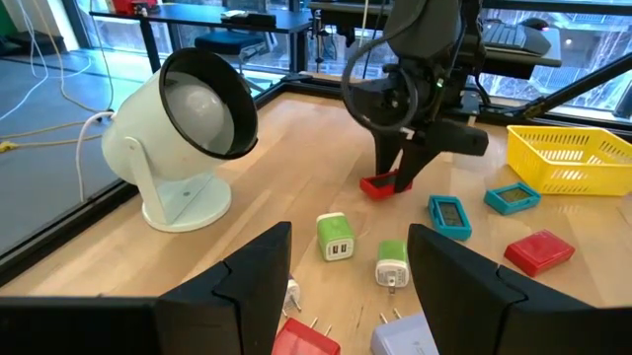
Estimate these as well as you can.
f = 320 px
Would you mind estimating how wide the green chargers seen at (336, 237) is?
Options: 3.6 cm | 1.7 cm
3.6 cm
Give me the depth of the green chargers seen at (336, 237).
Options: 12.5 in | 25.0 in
12.5 in
